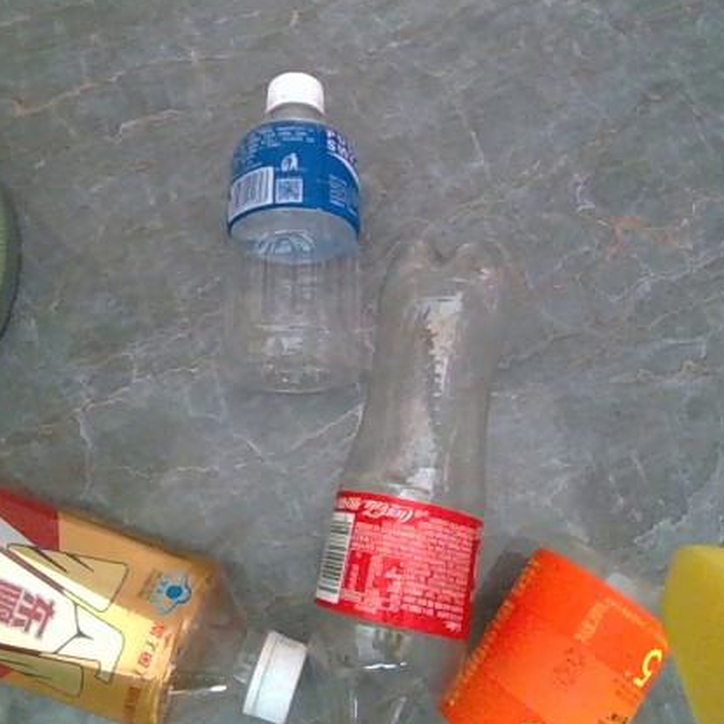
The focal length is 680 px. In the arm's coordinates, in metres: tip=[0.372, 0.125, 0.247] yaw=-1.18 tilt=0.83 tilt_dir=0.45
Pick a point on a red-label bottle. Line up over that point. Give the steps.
Red-label bottle: pixel (413, 503)
Spot straight below the gripper: (356, 583)
Gap right in the image: about 0.023 m
Gap up in the image: about 0.029 m
Image right, in the arm's axes = (cos(yaw), sin(yaw)) = (cos(-1.18), sin(-1.18)) = (0.381, -0.925)
Image up, in the arm's axes = (-sin(yaw), cos(yaw)) = (0.925, 0.381)
Move = gap right * image right + gap up * image up = 0.023 * (0.381, -0.925) + 0.029 * (0.925, 0.381) = (0.036, -0.010) m
Goal = tip + move = (0.372, 0.125) + (0.036, -0.010) = (0.408, 0.115) m
Distance to move = sqrt(0.036^2 + (-0.010)^2) = 0.037 m
Lined up to begin with (within 0.02 m)? 0.037 >= 0.02, so no
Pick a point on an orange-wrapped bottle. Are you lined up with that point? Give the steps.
Orange-wrapped bottle: pixel (552, 660)
Spot straight below the gripper: (356, 583)
Gap right in the image: about 0.070 m
Gap up in the image: about -0.027 m
Image right, in the arm's axes = (cos(yaw), sin(yaw)) = (cos(-1.18), sin(-1.18)) = (0.381, -0.925)
Image up, in the arm's axes = (-sin(yaw), cos(yaw)) = (0.925, 0.381)
Move = gap right * image right + gap up * image up = 0.070 * (0.381, -0.925) + (-0.027) * (0.925, 0.381) = (0.002, -0.075) m
Goal = tip + move = (0.372, 0.125) + (0.002, -0.075) = (0.374, 0.050) m
Distance to move = sqrt(0.002^2 + (-0.075)^2) = 0.075 m
Lined up (within 0.02 m)? 0.075 >= 0.02, so no
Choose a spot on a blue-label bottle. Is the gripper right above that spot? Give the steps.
Blue-label bottle: pixel (294, 242)
Spot straight below the gripper: (356, 583)
Gap right in the image: about -0.023 m
Gap up in the image: about 0.140 m
Image right, in the arm's axes = (cos(yaw), sin(yaw)) = (cos(-1.18), sin(-1.18)) = (0.381, -0.925)
Image up, in the arm's axes = (-sin(yaw), cos(yaw)) = (0.925, 0.381)
Move = gap right * image right + gap up * image up = -0.023 * (0.381, -0.925) + 0.140 * (0.925, 0.381) = (0.121, 0.075) m
Goal = tip + move = (0.372, 0.125) + (0.121, 0.075) = (0.493, 0.200) m
Distance to move = sqrt(0.121^2 + 0.075^2) = 0.142 m
Lined up (within 0.02 m)? 0.142 >= 0.02, so no
